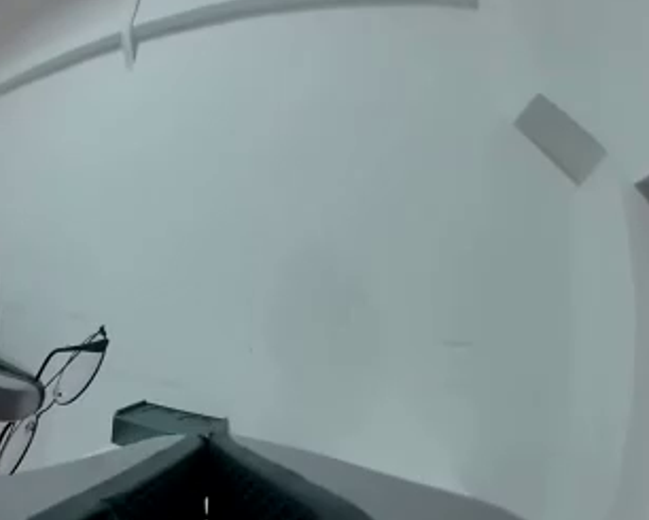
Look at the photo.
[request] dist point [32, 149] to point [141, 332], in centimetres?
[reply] 100.9 cm
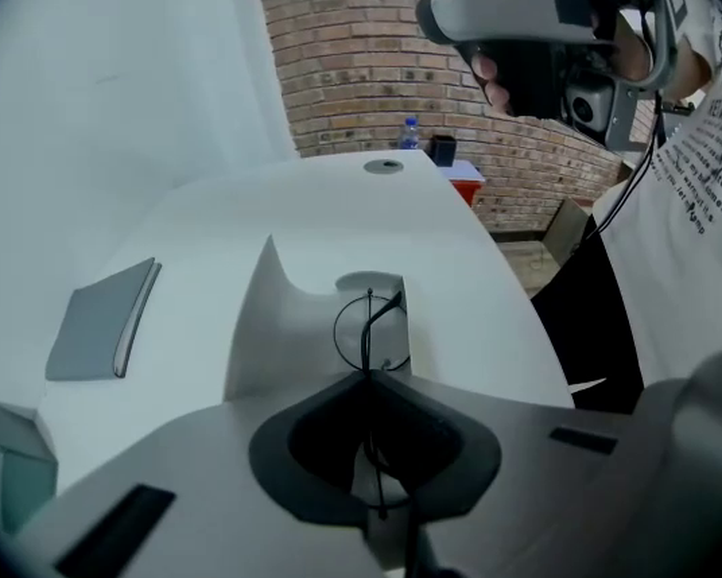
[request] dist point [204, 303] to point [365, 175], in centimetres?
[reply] 29.9 cm
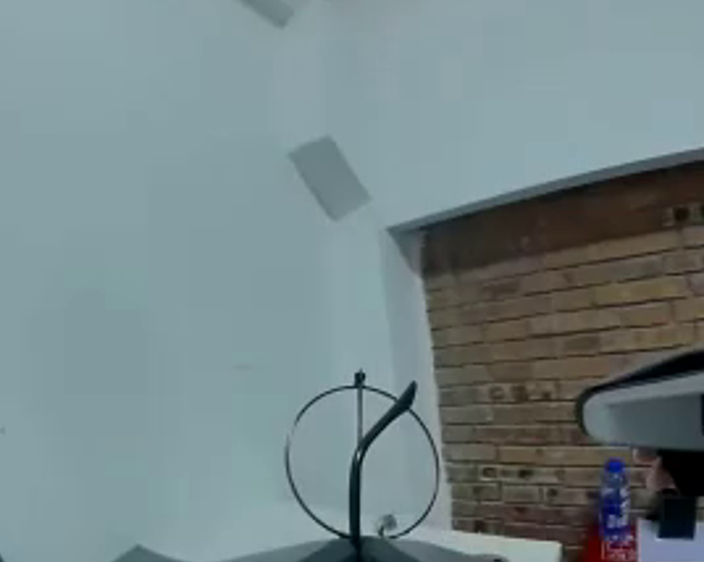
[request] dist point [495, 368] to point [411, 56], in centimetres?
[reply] 99.5 cm
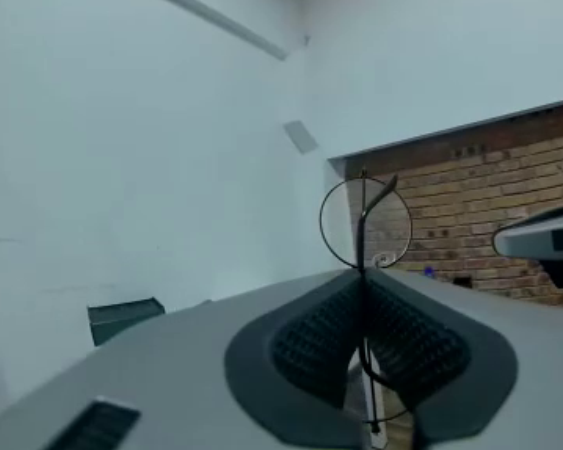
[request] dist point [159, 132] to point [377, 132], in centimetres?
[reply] 110.1 cm
